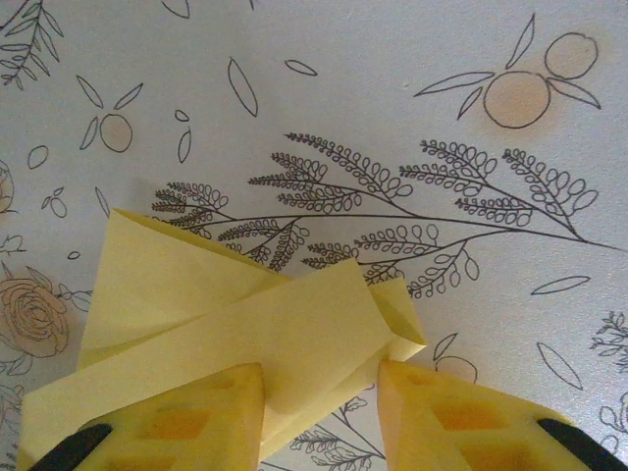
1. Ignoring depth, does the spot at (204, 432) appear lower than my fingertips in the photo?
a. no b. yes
b
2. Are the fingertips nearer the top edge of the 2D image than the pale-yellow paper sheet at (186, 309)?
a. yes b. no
b
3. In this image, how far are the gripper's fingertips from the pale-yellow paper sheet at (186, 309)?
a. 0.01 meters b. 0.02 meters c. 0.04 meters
c
